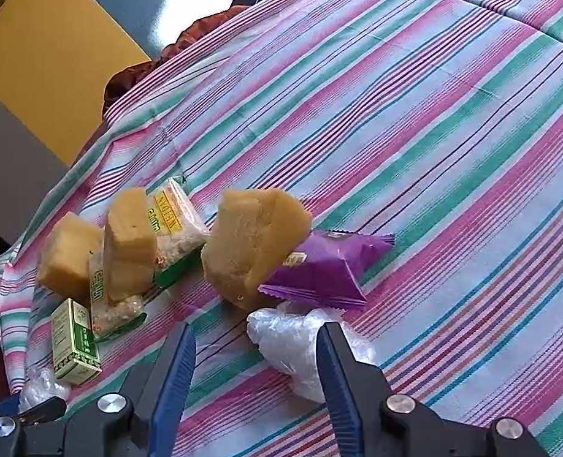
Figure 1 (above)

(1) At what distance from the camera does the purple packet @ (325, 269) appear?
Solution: 0.18 metres
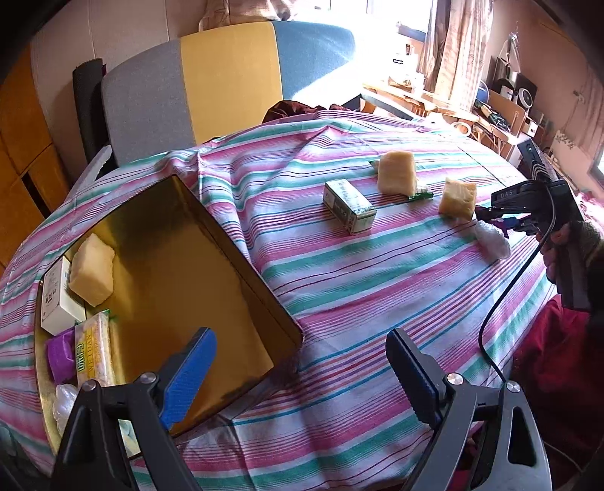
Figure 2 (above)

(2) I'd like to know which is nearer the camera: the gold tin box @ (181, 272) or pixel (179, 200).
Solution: The gold tin box @ (181, 272)
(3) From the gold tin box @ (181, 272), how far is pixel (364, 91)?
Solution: 1.11 metres
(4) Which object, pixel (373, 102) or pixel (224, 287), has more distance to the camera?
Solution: Pixel (373, 102)
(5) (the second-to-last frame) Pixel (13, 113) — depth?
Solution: 0.80 metres
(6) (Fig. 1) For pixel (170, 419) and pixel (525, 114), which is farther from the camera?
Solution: Pixel (525, 114)
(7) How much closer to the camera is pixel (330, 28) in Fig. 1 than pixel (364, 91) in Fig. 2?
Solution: 0.46 metres
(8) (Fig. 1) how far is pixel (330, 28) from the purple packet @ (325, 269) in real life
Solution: 0.31 metres
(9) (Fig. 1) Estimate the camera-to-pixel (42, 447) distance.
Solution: 0.06 metres
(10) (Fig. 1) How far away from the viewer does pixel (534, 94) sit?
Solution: 0.21 metres
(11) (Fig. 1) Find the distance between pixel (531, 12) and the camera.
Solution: 0.24 metres
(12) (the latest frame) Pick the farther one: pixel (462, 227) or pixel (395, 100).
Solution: Pixel (395, 100)
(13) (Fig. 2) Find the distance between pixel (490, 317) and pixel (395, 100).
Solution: 1.12 metres
